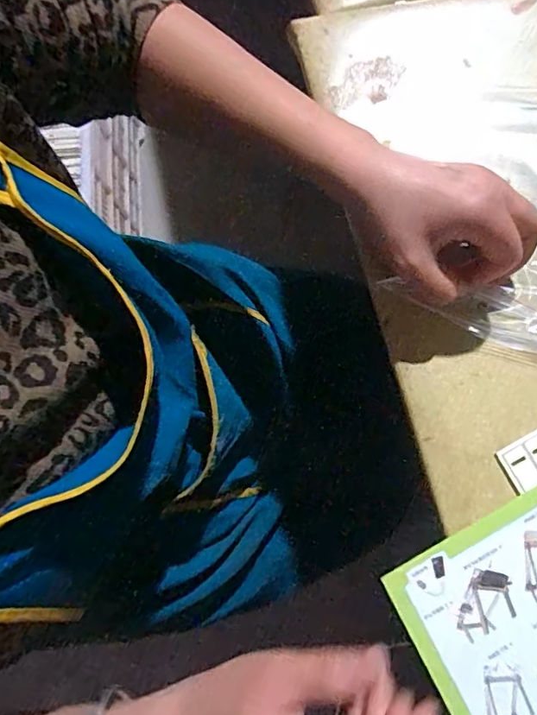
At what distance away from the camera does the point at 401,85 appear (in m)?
0.41

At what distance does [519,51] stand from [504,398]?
0.31 meters

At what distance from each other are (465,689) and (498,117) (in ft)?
1.36

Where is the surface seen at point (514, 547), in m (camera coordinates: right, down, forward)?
(0.160, 0.121, 0.310)

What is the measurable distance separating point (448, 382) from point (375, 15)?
335 millimetres

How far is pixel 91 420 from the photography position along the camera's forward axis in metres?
0.32

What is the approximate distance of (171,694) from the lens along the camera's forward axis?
12.47 inches

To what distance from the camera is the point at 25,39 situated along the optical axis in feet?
0.94

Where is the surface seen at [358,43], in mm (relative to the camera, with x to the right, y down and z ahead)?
(81, -271, 421)

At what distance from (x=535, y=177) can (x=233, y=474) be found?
36.4 centimetres

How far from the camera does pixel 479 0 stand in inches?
16.87

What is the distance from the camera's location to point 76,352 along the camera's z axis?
30.3cm

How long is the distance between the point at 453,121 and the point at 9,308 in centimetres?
35.2

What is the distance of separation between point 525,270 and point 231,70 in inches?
9.94

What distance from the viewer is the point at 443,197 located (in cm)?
29.2

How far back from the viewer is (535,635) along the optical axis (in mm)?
296

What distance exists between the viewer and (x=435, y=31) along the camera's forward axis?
423mm

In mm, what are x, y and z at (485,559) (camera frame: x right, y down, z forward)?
(141, 127, 311)
